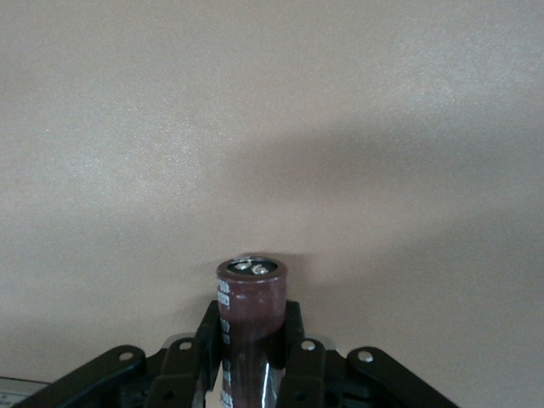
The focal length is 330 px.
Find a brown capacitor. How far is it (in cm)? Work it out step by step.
Location: (252, 282)
Endpoints: (223, 332), (280, 332)
Apparent size = 280 − 223 = 57 px
Actual size ≈ 2.3 cm
Depth = focal length × actual size / apparent size = 330 × 2.3 / 57 = 13.3 cm
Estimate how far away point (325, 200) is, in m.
0.154
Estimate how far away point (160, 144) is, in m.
0.152
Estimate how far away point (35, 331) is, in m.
0.170
